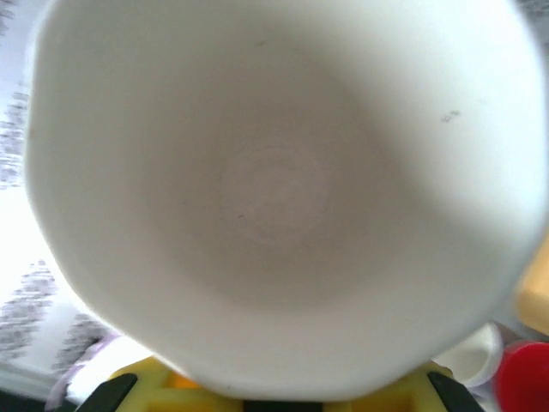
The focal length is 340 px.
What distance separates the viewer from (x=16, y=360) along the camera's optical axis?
17.45 inches

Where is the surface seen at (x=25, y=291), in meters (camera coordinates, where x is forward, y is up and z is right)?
(0.429, -0.105, -0.320)

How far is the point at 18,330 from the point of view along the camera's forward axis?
0.434m

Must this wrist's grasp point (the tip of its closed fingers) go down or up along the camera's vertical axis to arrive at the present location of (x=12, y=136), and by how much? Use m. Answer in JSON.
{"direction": "up", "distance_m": 0.119}

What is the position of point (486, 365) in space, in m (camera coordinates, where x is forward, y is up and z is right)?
(0.377, -0.176, 0.240)

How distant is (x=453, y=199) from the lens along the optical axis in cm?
7.9

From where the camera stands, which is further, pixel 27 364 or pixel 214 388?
pixel 27 364

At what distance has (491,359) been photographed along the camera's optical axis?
1.191 ft

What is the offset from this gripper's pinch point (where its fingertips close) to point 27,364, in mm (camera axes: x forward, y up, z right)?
(354, -172, -332)

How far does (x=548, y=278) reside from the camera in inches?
16.11

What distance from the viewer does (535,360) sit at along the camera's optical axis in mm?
325

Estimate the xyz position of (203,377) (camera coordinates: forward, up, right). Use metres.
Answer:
(0.056, -0.028, -0.012)

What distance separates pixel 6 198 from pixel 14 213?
0.020m

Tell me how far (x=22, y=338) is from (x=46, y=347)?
31 mm

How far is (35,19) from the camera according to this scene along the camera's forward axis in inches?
15.49

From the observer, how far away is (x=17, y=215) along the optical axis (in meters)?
0.419

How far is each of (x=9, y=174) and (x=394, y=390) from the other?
477 millimetres

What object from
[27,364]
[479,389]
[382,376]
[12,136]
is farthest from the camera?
[27,364]

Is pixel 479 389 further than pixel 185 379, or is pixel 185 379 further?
pixel 479 389

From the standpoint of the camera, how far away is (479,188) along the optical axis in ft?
0.239

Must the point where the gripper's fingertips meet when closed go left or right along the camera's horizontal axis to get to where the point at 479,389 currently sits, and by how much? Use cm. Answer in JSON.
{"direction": "right", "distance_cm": 21.4}

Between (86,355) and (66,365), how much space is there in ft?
0.251

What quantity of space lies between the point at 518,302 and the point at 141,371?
0.504m

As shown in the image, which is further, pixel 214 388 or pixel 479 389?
pixel 479 389

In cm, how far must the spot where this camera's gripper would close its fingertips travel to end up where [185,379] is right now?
3.7

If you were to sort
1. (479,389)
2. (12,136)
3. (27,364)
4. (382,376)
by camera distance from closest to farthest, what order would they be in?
(382,376), (479,389), (12,136), (27,364)

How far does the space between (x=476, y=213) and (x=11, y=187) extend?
49.3 cm
